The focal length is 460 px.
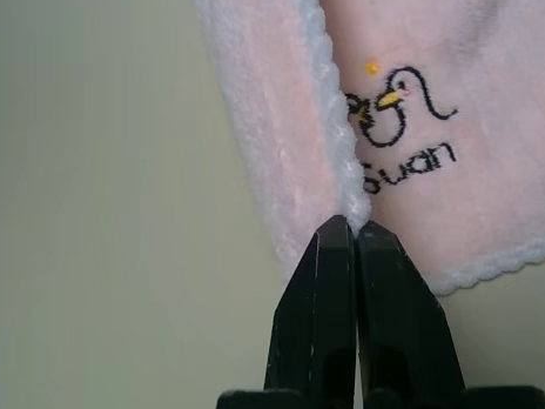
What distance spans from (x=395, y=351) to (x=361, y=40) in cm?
15.4

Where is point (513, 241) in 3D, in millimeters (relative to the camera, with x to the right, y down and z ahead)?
(96, 15, 178)

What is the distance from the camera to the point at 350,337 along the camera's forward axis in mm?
82

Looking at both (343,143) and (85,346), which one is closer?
(343,143)

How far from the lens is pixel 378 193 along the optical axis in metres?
0.19

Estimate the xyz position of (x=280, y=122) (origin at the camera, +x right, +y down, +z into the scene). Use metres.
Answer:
(0.003, -0.029, 0.161)

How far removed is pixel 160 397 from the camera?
18.6 cm

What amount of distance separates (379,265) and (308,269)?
0.02 meters

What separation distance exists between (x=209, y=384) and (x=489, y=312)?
0.371 ft

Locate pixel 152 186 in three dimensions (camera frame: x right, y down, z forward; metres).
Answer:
(-0.051, -0.008, 0.202)

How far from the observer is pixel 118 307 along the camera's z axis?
194 millimetres

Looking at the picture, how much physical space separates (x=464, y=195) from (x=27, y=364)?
191 mm

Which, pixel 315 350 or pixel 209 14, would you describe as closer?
pixel 315 350

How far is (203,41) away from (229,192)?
0.07 m

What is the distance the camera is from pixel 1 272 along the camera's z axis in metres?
0.20

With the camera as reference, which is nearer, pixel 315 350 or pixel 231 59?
pixel 315 350

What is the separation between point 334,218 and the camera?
0.411 feet

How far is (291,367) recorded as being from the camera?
0.08 m

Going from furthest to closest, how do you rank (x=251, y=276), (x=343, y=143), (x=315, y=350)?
1. (x=251, y=276)
2. (x=343, y=143)
3. (x=315, y=350)

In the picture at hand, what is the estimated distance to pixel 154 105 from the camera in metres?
0.21

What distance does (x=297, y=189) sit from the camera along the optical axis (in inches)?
6.08

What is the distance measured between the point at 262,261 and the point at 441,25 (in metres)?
0.13

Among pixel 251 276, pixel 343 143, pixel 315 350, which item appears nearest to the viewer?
pixel 315 350
